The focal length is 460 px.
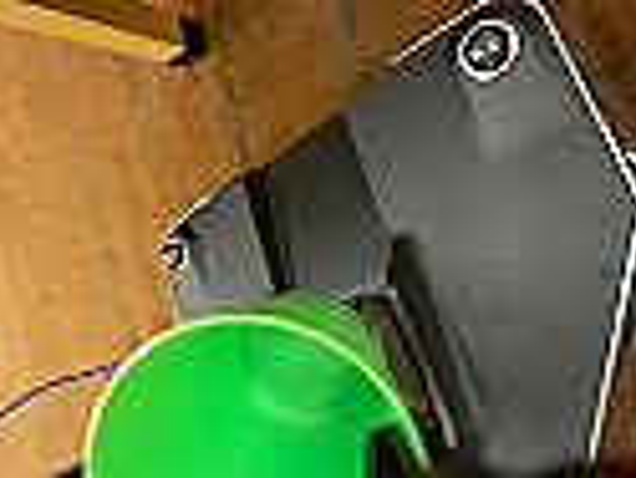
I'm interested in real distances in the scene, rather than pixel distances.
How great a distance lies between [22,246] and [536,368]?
5.861 feet

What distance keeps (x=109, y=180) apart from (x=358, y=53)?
841 millimetres

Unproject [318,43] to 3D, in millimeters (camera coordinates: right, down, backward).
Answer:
(1, -363, -850)

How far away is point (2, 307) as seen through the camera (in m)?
1.855

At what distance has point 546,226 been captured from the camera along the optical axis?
40.5 cm

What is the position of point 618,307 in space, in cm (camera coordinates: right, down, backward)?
(24.7, 5.7, -36.9)

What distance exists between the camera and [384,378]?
138 mm

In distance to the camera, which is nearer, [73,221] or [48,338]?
[73,221]

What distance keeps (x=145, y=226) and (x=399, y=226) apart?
3.022 feet

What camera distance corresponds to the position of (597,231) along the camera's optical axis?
37.8 cm

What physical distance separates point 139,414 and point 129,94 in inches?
48.41

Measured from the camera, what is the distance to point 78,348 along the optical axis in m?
1.529

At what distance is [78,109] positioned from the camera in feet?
4.476

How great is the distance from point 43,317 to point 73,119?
28.71 inches

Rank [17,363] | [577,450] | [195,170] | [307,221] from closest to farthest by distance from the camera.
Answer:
[577,450], [307,221], [195,170], [17,363]

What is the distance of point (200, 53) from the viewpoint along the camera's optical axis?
1.031 meters

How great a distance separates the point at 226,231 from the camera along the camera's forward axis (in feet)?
2.217

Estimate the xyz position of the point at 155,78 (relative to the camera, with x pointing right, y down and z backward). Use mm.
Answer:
(-395, -392, -1136)

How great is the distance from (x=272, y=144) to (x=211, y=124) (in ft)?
0.616

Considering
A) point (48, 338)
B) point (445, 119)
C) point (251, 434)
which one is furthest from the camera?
point (48, 338)

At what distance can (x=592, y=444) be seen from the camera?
0.384m

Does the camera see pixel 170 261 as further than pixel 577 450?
Yes

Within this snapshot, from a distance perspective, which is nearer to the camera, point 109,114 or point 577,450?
point 577,450
